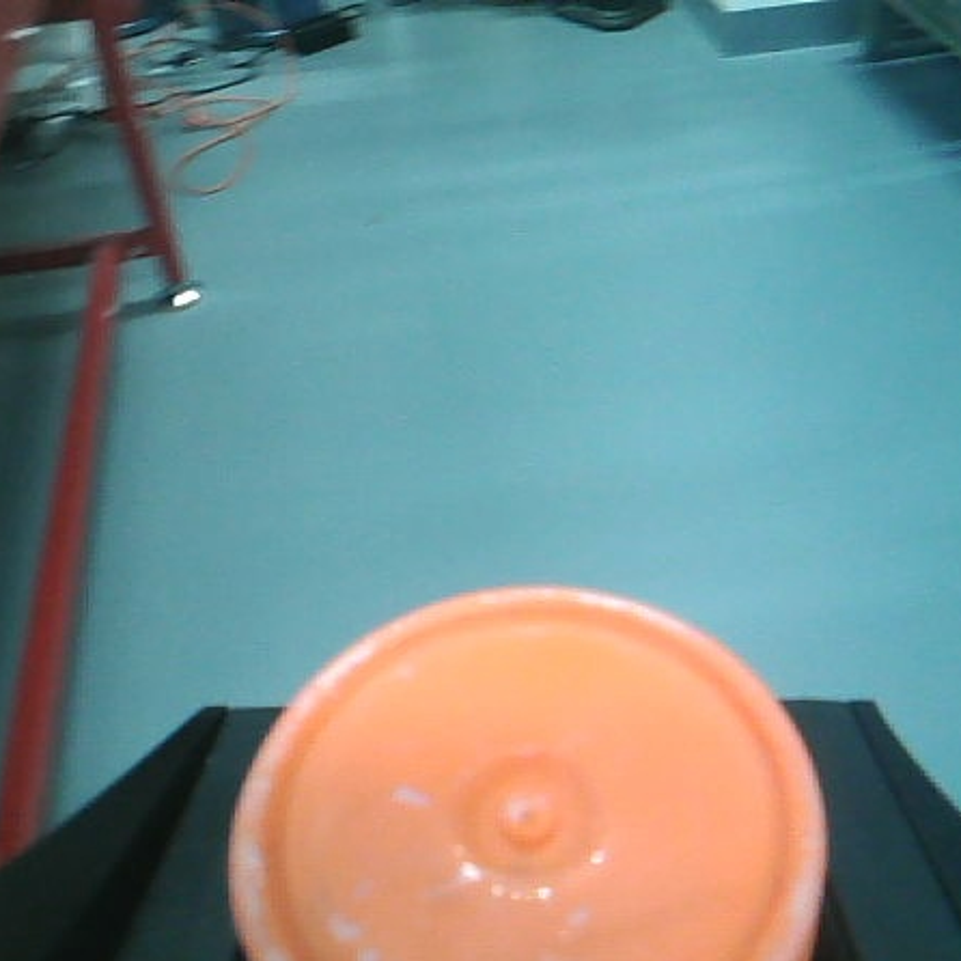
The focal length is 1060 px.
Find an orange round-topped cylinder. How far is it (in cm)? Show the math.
Pixel: (533, 817)
Edge pixels: (238, 811), (822, 811)
Size in the image = 822 − 238 = 584 px
Real size ≈ 5.5 cm
Distance from the camera = focal length × real size ÷ size in the image = 1060 × 5.5 ÷ 584 = 10.0 cm
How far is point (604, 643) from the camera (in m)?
0.112
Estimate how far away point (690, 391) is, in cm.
178.5
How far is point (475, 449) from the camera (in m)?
1.706
